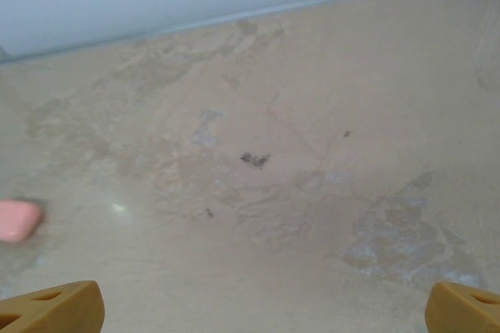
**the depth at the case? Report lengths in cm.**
33.8

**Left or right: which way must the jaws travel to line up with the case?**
left

